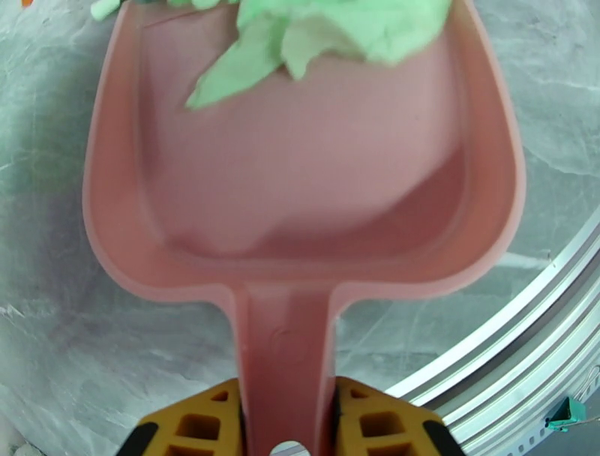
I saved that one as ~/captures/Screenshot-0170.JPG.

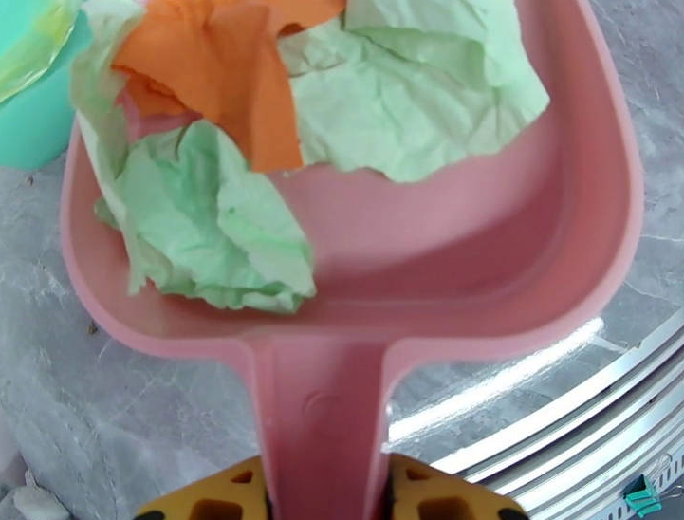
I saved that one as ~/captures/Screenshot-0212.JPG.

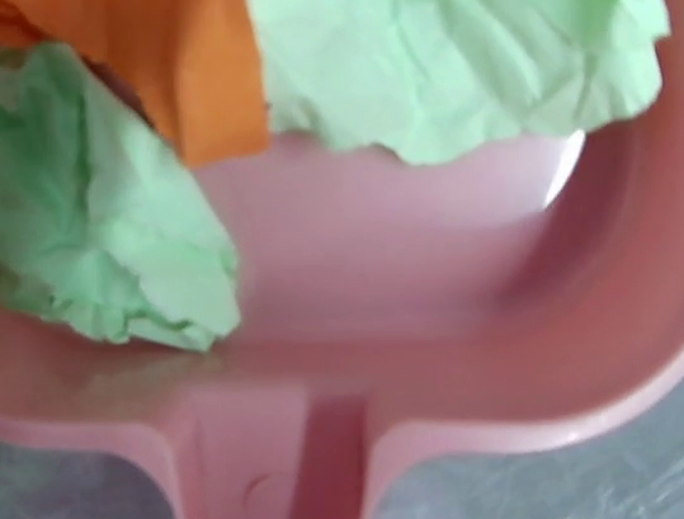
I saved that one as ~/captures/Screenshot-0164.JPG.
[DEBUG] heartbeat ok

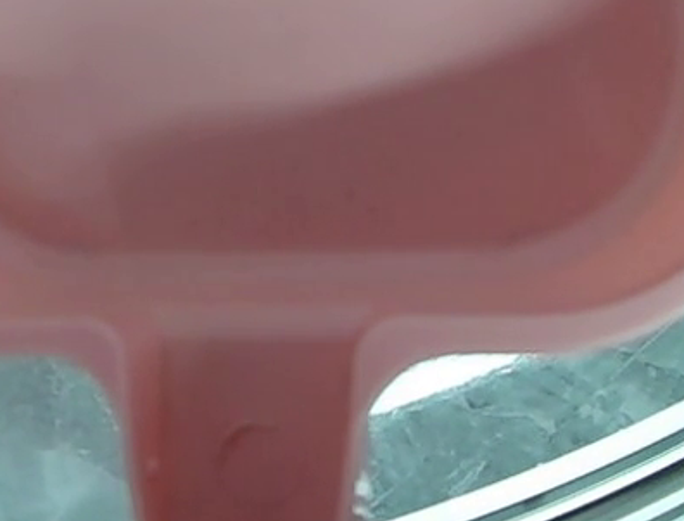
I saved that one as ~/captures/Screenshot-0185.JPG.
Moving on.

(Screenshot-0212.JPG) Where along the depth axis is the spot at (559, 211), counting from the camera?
0.087 metres.

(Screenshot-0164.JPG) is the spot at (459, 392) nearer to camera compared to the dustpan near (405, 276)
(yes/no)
Yes.

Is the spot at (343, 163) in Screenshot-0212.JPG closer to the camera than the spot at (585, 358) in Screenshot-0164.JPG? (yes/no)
No.

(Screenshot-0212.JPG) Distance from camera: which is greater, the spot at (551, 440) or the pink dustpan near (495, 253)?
The spot at (551, 440).

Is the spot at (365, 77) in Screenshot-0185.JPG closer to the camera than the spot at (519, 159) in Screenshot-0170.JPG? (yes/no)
No.

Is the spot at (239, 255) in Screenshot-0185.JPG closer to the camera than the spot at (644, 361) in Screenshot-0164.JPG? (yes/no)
No.

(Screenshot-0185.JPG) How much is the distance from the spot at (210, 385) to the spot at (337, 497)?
0.016 metres.

